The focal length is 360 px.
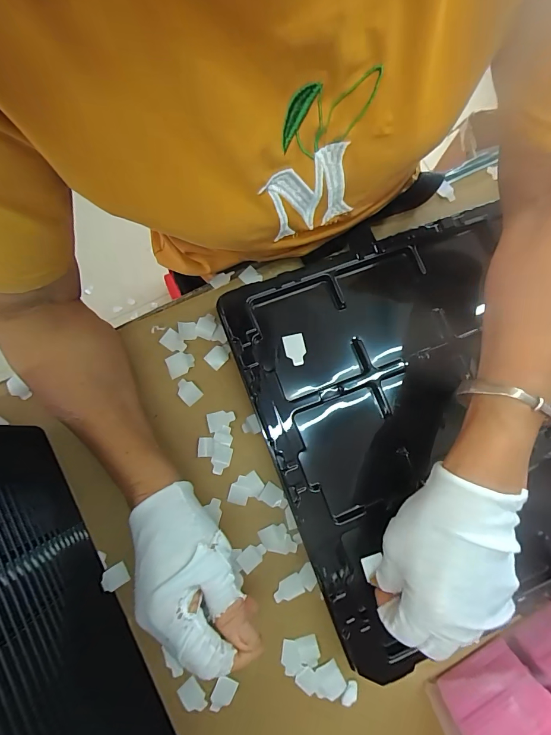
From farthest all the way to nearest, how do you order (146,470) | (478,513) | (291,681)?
(291,681) → (146,470) → (478,513)

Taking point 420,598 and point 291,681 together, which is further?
point 291,681

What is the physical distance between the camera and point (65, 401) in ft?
0.919

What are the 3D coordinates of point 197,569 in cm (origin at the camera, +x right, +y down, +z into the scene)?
(-5.1, 13.1, 23.6)

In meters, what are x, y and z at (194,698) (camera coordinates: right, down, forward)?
(-0.066, 0.269, 0.296)

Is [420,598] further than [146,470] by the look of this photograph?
No

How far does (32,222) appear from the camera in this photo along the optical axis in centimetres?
22.9

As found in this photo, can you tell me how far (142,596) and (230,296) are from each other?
9.06 inches

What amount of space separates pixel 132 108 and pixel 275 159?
84mm

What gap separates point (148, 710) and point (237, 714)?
0.072 meters

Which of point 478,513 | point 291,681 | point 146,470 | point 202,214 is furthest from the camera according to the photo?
point 291,681

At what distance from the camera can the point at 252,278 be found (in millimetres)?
373

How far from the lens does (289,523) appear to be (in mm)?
333

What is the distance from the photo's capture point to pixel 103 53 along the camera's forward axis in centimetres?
15.6

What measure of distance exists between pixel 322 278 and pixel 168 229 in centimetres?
13.9

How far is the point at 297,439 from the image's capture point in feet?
0.992

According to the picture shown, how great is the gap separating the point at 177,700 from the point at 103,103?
41.1cm

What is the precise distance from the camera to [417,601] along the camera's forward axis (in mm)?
221

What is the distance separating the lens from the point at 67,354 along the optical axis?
0.278 metres

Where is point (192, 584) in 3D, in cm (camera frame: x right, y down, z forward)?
(-5.3, 13.9, 23.3)

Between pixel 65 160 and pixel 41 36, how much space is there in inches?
1.93

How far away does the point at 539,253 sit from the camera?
0.778 ft

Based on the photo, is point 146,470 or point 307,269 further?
point 307,269
